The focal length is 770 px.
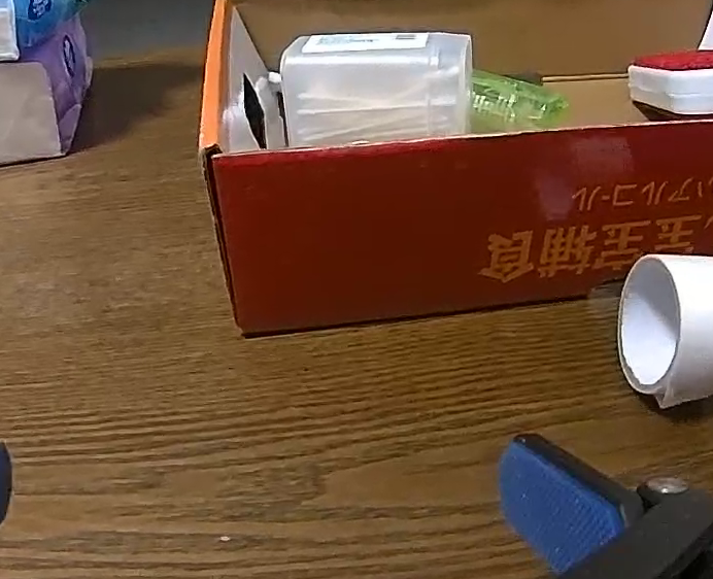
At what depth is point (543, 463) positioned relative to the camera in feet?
0.420

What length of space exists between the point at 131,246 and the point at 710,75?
0.275 metres

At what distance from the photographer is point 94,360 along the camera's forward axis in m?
0.263

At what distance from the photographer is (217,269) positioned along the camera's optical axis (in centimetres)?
30.8

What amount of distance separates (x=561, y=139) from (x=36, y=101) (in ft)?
0.946

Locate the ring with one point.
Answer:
(682,328)

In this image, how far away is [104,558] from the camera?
0.631ft

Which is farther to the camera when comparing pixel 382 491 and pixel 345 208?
pixel 345 208

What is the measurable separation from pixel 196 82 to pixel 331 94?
0.644ft

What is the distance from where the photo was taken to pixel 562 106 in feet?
1.201

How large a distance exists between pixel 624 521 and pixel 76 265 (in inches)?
10.59

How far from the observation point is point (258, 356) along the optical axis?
0.857 ft

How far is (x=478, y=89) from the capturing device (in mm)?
381

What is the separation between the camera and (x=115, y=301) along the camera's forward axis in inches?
11.49

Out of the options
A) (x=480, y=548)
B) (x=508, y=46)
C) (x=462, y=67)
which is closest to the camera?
(x=480, y=548)

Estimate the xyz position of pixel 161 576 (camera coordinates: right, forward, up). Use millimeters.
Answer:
(-49, 188, -76)

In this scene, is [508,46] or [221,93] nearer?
[221,93]

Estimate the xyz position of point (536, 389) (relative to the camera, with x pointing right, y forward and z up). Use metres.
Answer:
(0.058, 0.243, -0.032)
